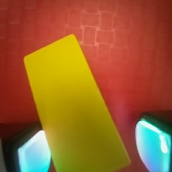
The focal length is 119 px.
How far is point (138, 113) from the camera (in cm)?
8.0
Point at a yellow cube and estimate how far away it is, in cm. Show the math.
Position in the image: (76, 108)
Opposite edges: (42, 125), (103, 98)
Span in the image = √((103 − 42)² + (125 − 98)²) = 67 px
Actual span ≈ 3.9 cm
Depth = focal length × actual span / span in the image = 119 × 3.9 / 67 = 6.9 cm
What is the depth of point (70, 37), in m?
0.069
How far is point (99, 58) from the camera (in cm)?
7.4
